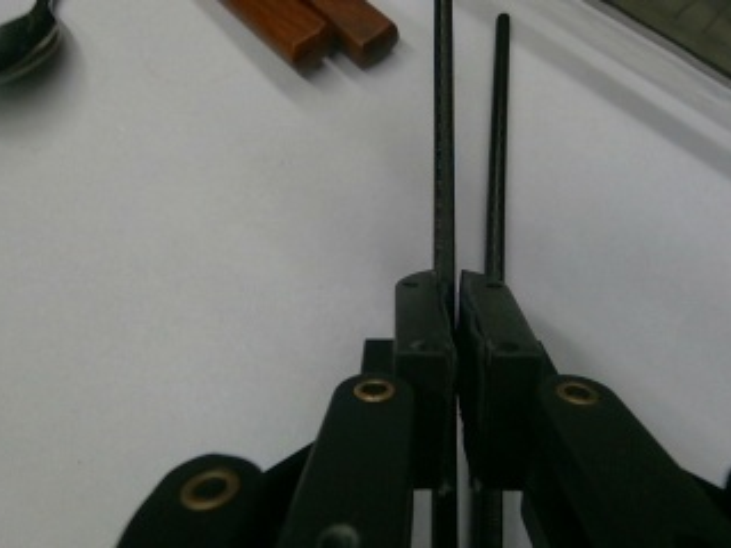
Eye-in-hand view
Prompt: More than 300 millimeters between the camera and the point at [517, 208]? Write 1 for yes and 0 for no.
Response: 0

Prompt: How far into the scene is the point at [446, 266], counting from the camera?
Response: 121 millimeters

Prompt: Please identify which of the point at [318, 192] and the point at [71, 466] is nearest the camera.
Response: the point at [71, 466]

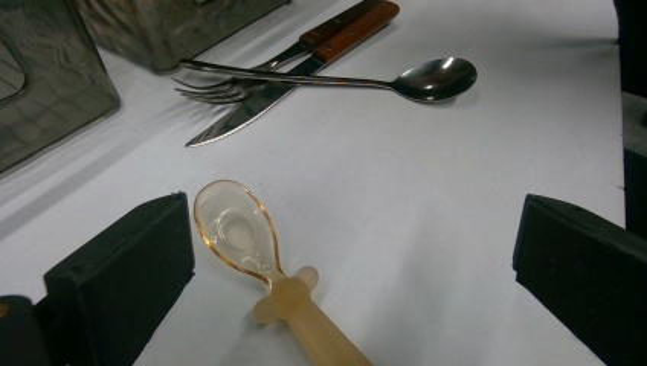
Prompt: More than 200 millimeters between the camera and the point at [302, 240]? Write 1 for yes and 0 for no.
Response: 0

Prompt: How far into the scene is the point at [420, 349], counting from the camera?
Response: 120 millimeters

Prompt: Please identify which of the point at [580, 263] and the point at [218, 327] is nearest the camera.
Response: the point at [580, 263]

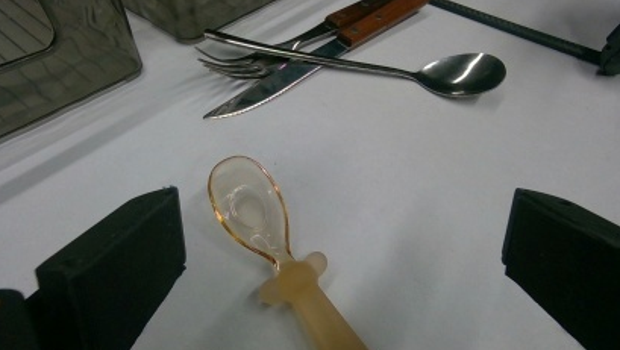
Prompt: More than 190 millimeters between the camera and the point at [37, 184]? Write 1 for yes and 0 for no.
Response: 0

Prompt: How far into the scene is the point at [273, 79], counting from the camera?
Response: 193 millimeters

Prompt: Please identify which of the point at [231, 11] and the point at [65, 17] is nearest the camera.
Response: the point at [65, 17]

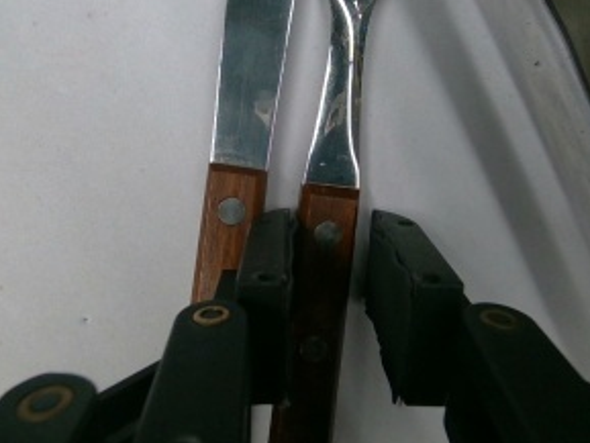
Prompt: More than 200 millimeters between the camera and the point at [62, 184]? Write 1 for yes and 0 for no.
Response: 0

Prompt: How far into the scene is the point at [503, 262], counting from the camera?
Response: 110 millimeters

